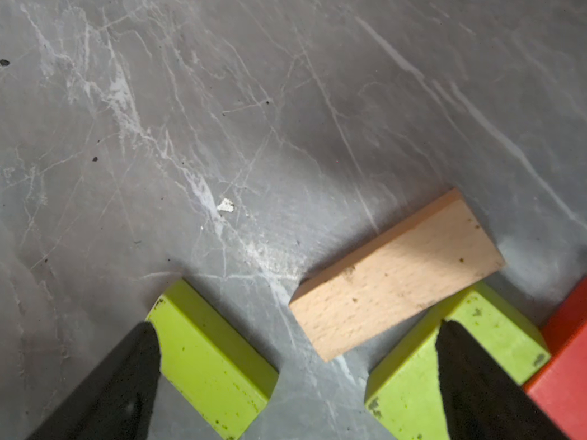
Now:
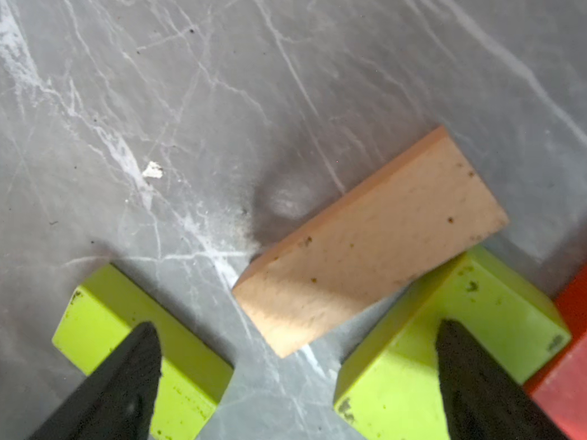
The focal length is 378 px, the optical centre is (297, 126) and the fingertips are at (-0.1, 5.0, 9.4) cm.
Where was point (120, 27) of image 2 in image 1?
[211, 94]
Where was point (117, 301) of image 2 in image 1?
[190, 309]
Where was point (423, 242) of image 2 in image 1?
[440, 276]
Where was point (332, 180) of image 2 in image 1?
[370, 223]
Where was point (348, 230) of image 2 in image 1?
[383, 263]
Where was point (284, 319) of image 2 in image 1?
[329, 330]
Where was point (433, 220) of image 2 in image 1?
[449, 259]
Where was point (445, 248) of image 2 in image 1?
[457, 281]
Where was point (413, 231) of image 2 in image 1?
[432, 267]
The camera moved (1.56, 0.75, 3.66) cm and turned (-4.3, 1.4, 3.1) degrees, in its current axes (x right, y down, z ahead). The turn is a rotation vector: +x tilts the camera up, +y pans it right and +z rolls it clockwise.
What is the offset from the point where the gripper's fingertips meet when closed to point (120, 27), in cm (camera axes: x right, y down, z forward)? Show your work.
In image 1: (211, 94)
Lens distortion: small
Without the rotation = (211, 94) rotated by (4.3, -1.4, -3.1) degrees = (198, 70)
Disparity in x = 198 − 120 = 78 px
Pixels from centre = 198 − 297 = -99 px
Depth = (focal length × move right − pixels from centre × move ahead) ÷ disparity = (378 × 1.56 − (-99) × 3.66) ÷ 78 = (589.68 − (-362.34)) ÷ 78 = 952.02 ÷ 78 = 12.2 cm
Right of the camera ≈ -5.7 cm
Down from the camera ≈ -3.0 cm
From the fingertips = (right, down, depth) − fingertips = (-5.7, -3.0, 12.2) − (-0.1, 5.0, 9.4) = (-5.6, -8.0, 2.8) cm
Between the fingers? no
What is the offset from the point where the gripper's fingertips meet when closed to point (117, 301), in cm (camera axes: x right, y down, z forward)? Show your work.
In image 1: (190, 309)
Lens distortion: small
Without the rotation = (190, 309) rotated by (4.3, -1.4, -3.1) degrees = (193, 282)
Disparity in x = 193 − 117 = 76 px
Pixels from centre = 193 − 297 = -104 px
Depth = (focal length × move right − pixels from centre × move ahead) ÷ disparity = (378 × 1.56 − (-104) × 3.66) ÷ 76 = (589.68 − (-380.64)) ÷ 76 = 970.32 ÷ 76 = 12.8 cm
Right of the camera ≈ -6.1 cm
Down from the camera ≈ 5.5 cm
From the fingertips = (right, down, depth) − fingertips = (-6.1, 5.5, 12.8) − (-0.1, 5.0, 9.4) = (-6.0, 0.5, 3.4) cm
Between the fingers? no
